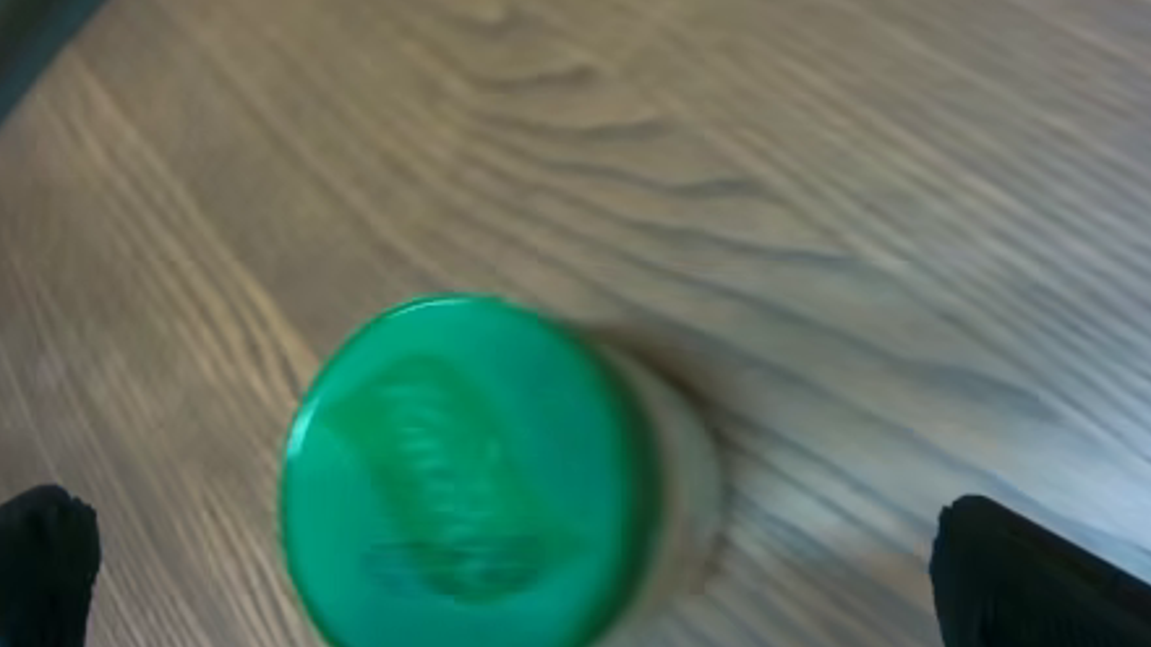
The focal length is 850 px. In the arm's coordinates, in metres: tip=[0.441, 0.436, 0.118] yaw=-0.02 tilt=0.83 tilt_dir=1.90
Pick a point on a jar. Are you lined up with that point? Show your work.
Jar: pixel (499, 507)
Spot straight below the gripper: (616, 532)
Error right in the picture ≈ -0.019 m
Error up in the picture ≈ 0.004 m
Picture right, in the arm's axes = (cos(yaw), sin(yaw)) = (cos(-0.02), sin(-0.02)) = (1.000, -0.020)
Picture up, in the arm's axes = (-sin(yaw), cos(yaw)) = (0.020, 1.000)
Move = error right × picture right + error up × picture up = -0.019 × (1.000, -0.020) + 0.004 × (0.020, 1.000) = (-0.019, 0.004) m
Target = tip + move = (0.441, 0.436) + (-0.019, 0.004) = (0.422, 0.440) m
Distance to move = √((-0.019)² + 0.004²) = 0.019 m
Lined up (within 0.02 m)? 0.019 < 0.02, so yes
